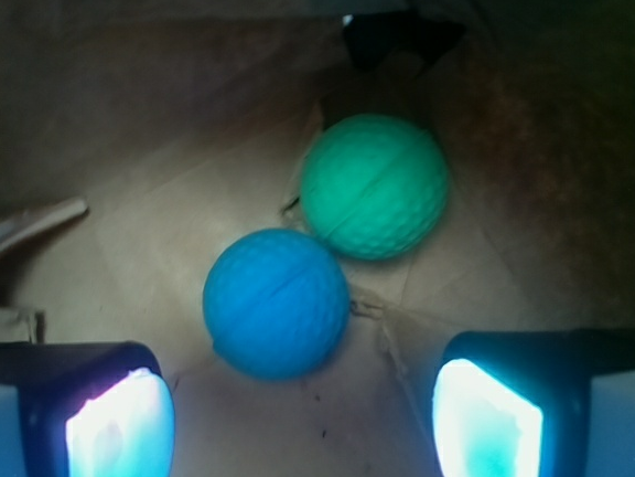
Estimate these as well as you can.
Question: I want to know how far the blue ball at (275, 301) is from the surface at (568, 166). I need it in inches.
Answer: Approx. 3.6 in

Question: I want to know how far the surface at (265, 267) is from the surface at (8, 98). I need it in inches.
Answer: Approx. 3.5 in

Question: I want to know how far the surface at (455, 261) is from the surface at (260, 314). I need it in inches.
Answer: Approx. 2.8 in

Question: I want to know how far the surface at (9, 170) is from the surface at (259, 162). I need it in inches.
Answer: Approx. 3.2 in

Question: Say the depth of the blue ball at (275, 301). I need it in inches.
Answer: Approx. 3.4 in

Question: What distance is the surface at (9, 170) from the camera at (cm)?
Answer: Approx. 10.5 cm

